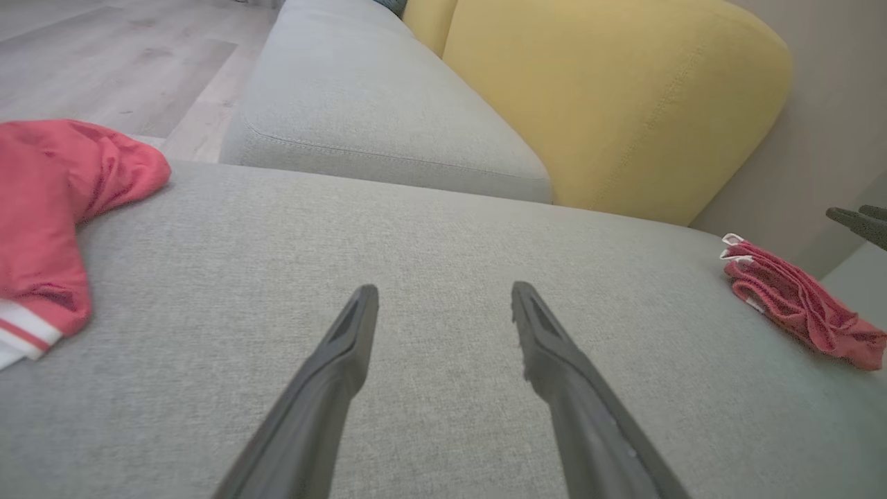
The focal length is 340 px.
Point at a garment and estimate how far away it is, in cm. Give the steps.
Position in the image: (774, 286)
Edges: (785, 328), (816, 281)
Span in pixels = sqrt((816 - 785)**2 + (328 - 281)**2) = 56 px
Actual span ~ 5.7 cm
Depth = focal length * actual span / span in pixels = 340 * 5.7 / 56 = 34.6 cm
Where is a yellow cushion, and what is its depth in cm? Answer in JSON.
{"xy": [635, 85], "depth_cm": 54.4}
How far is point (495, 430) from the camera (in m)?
0.18
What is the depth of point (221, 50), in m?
1.64
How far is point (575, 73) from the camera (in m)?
0.67
